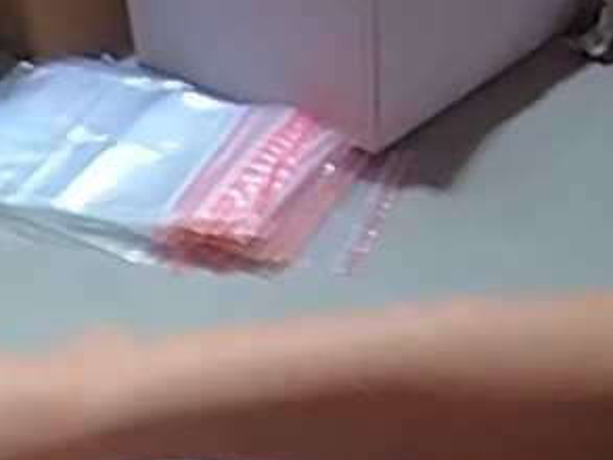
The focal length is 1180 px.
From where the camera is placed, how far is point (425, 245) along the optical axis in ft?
2.10

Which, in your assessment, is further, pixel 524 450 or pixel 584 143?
pixel 584 143

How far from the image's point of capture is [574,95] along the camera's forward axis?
743 mm

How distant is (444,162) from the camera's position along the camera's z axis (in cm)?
68.1

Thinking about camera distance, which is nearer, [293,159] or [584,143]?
[293,159]

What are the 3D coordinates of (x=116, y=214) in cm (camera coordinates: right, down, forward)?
(-9.9, -0.8, 62.7)

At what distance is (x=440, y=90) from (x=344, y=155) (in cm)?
36.5

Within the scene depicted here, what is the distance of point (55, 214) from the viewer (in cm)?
63.3

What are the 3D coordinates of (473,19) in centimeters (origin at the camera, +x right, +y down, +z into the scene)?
(12.6, -15.8, 88.8)

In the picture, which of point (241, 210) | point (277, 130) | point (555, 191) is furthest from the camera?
point (555, 191)

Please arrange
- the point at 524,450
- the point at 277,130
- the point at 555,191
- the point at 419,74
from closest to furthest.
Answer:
the point at 524,450 < the point at 277,130 < the point at 555,191 < the point at 419,74

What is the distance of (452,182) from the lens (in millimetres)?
678

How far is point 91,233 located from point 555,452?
0.30 meters

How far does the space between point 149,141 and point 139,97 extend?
0.04m

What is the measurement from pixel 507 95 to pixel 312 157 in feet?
0.54

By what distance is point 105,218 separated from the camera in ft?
2.06

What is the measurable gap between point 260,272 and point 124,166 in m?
0.11

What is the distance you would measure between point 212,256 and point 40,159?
0.13 metres

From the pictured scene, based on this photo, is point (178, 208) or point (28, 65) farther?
point (28, 65)

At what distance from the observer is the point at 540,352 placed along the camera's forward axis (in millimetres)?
402

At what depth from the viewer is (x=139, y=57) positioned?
779mm

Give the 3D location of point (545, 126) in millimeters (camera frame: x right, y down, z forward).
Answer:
(150, -65, 737)

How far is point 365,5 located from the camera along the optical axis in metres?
0.63
